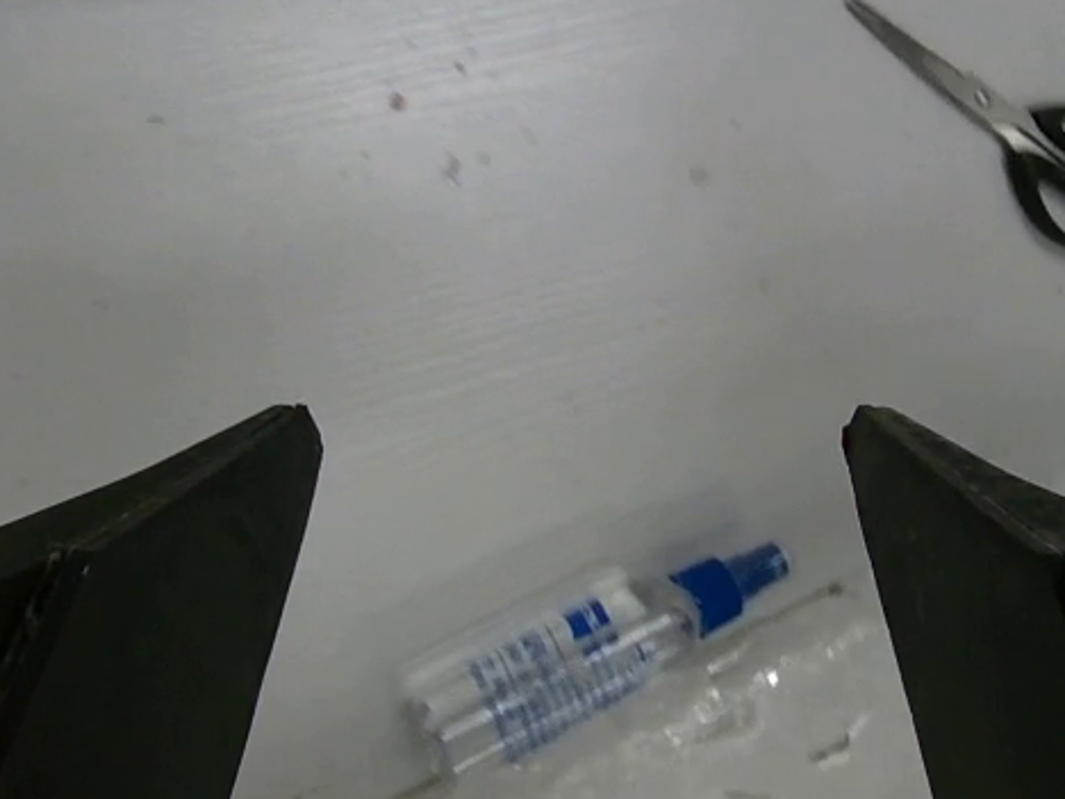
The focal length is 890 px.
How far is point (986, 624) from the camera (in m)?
0.097
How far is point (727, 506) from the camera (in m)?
0.319
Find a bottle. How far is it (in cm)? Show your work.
Pixel: (556, 672)
Edge pixels: (428, 735), (783, 553)
Size in pixels = √((783 − 428)² + (735 − 553)²) = 399 px
Real size ≈ 12.7 cm
Distance from the camera = focal length × real size / size in pixels = 890 × 12.7 / 399 = 28.3 cm
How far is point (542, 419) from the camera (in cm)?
29.5
